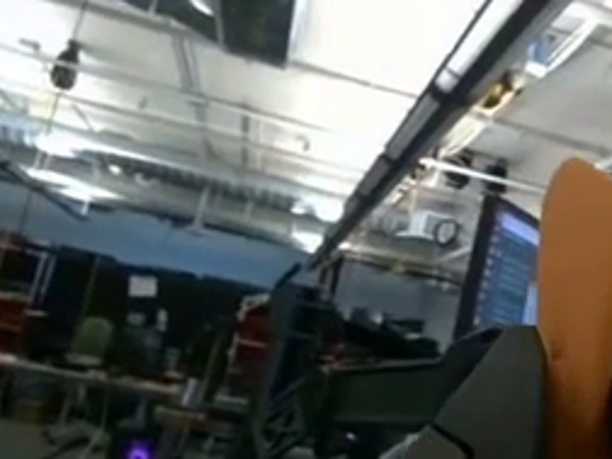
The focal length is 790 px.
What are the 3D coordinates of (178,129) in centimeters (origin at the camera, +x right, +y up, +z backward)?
(-83.1, 68.5, -575.5)

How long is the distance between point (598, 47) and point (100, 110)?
11.563ft

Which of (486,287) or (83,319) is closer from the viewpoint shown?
(486,287)

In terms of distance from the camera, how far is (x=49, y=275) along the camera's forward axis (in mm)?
5614

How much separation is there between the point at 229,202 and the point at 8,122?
1502mm

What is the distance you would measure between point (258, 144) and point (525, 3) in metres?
3.190

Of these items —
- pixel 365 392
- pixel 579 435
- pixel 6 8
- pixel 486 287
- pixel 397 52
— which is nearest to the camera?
pixel 579 435

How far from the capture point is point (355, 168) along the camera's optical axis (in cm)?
548.3

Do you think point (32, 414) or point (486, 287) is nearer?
point (486, 287)

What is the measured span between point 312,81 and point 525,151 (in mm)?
1404

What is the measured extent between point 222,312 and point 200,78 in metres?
1.515

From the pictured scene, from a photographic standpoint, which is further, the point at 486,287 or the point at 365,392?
the point at 486,287

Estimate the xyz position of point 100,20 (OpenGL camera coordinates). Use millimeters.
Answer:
(-1126, 1193, -4874)

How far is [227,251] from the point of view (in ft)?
18.695

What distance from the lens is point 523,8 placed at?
104.51 inches

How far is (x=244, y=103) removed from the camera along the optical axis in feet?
17.815

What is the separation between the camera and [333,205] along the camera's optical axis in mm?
5541

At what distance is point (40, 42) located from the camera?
17.360 feet

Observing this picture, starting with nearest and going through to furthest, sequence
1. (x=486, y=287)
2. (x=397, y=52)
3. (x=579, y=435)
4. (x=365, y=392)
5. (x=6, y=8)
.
1. (x=579, y=435)
2. (x=365, y=392)
3. (x=486, y=287)
4. (x=397, y=52)
5. (x=6, y=8)

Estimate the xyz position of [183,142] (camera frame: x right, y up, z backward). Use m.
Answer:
(-0.796, 0.599, -5.731)

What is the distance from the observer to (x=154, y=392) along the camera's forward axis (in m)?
5.237

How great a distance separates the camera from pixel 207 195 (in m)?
5.736

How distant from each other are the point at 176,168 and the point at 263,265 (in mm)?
880
